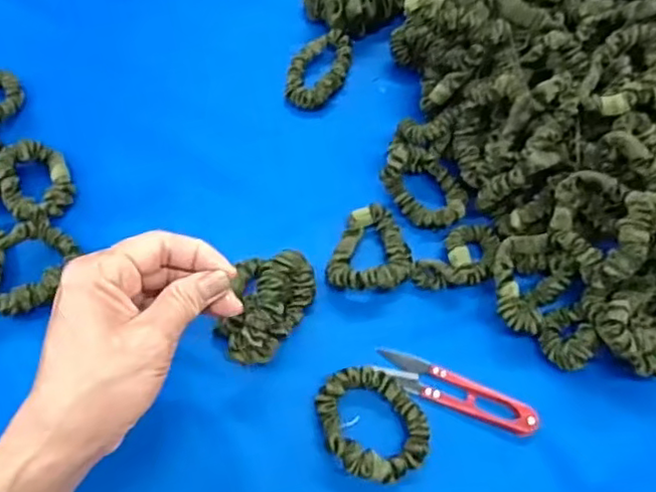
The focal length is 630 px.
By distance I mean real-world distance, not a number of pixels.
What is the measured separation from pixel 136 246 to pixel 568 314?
286 mm

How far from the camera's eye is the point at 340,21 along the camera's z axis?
546 millimetres

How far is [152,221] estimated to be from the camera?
18.92 inches

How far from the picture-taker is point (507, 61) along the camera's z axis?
1.515ft

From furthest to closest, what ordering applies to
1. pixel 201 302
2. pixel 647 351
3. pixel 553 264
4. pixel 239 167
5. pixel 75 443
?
pixel 239 167 → pixel 553 264 → pixel 647 351 → pixel 201 302 → pixel 75 443

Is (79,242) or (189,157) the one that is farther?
(189,157)

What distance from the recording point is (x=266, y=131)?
1.820 feet

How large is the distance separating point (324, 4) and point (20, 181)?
294mm

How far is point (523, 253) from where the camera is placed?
434 millimetres

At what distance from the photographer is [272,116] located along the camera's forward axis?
56.1 cm

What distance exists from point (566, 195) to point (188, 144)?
30.7cm

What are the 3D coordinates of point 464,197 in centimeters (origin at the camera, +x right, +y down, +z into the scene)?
(9.7, -3.6, 46.5)

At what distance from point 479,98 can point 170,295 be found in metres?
0.264

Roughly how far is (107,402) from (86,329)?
0.111 ft

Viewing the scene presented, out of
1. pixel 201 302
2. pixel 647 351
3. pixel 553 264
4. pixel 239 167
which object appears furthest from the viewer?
pixel 239 167

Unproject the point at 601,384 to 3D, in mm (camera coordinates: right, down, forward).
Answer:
(170, 87, 418)

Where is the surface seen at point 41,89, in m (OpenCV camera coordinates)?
(-0.252, -0.138, 0.531)

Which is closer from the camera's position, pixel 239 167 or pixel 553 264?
pixel 553 264

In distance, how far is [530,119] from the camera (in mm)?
441

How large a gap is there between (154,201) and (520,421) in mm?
306

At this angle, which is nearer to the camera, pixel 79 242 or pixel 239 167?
pixel 79 242

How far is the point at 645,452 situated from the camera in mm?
403

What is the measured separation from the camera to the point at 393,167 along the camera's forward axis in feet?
1.462
